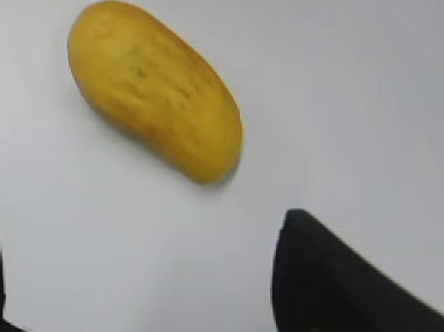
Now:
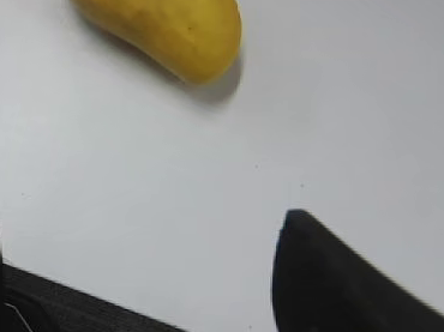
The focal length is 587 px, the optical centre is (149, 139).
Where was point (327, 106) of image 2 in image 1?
[314, 190]
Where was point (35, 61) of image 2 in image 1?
[52, 149]
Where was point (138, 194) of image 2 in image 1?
[145, 273]
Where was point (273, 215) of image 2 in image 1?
[262, 290]
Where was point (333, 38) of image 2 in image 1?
[323, 126]
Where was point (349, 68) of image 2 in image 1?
[336, 155]
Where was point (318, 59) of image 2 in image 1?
[309, 146]
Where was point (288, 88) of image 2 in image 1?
[280, 174]
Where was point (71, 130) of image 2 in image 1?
[85, 213]
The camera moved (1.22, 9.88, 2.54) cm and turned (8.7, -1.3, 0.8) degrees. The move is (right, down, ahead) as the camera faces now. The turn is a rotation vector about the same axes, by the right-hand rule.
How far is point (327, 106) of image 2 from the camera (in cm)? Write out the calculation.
In image 1: (314, 190)
Lens distortion: small
With the camera's turn undone = (314, 190) rotated by (-8.7, 1.3, -0.8) degrees = (334, 280)
Shift in y = 280 - 106 = 174 px
Pixels from centre = 280 - 139 = 141 px
Depth = (focal length · move down - pixels from centre · move ahead) / shift = (587 · 9.88 - 141 · 2.54) / 174 = (5799.56 - 358.14) / 174 = 5441.42 / 174 = 31.3 cm
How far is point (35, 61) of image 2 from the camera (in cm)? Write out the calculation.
In image 1: (52, 149)
Lens distortion: small
With the camera's turn undone = (52, 149) rotated by (-8.7, 1.3, -0.8) degrees = (65, 240)
Shift in y = 240 - 61 = 179 px
Pixels from centre = 240 - 139 = 101 px
Depth = (focal length · move down - pixels from centre · move ahead) / shift = (587 · 9.88 - 101 · 2.54) / 179 = (5799.56 - 256.54) / 179 = 5543.02 / 179 = 31.0 cm
